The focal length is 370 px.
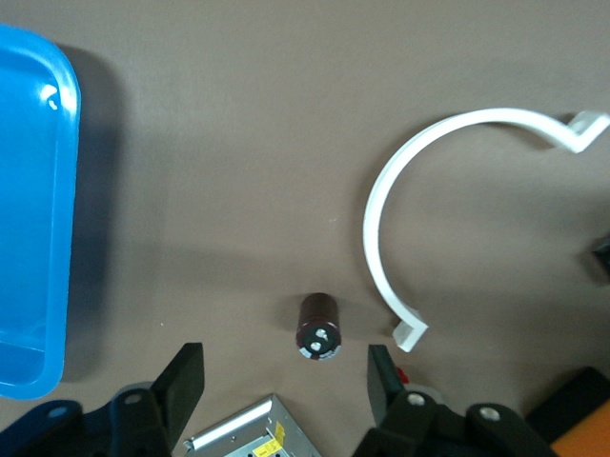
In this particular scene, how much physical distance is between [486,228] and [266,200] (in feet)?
0.527

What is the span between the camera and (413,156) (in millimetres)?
234

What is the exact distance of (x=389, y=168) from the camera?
237 mm

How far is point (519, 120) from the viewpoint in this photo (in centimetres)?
22.9

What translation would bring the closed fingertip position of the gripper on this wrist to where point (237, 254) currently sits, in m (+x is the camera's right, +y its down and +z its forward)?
(-0.043, -0.046, 0.115)

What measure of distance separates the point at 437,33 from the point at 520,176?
0.369ft

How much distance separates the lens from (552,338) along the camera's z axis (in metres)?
0.283

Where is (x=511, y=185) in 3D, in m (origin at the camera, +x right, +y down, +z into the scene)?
(0.143, -0.033, 0.258)

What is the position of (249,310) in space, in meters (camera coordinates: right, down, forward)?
(-0.046, 0.061, 0.290)

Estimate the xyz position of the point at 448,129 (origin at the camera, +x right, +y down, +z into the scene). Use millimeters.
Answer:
(87, -65, 229)

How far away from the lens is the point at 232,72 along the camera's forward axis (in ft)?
0.819

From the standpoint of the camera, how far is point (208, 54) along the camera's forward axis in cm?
24.8

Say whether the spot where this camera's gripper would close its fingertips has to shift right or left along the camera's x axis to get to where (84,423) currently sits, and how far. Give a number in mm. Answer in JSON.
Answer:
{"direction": "left", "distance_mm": 54}

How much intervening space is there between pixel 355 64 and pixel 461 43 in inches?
2.76

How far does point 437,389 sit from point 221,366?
0.176 metres

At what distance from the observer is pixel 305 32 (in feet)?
0.794

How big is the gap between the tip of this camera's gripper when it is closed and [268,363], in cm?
14.4

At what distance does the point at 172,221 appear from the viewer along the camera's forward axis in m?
0.275

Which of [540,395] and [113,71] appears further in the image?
[540,395]

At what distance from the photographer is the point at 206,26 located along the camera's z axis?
24.3 cm

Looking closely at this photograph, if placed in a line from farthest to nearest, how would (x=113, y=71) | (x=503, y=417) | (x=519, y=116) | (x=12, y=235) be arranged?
(x=12, y=235) > (x=113, y=71) > (x=519, y=116) > (x=503, y=417)

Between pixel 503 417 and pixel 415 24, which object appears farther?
pixel 415 24

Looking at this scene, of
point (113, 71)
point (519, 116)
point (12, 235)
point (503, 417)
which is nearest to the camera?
point (503, 417)

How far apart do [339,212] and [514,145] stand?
0.128 m

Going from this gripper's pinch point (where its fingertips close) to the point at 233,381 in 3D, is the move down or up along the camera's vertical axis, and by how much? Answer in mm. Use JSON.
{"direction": "down", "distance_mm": 61}

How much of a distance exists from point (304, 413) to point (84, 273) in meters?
0.211

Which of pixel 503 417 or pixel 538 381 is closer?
pixel 503 417
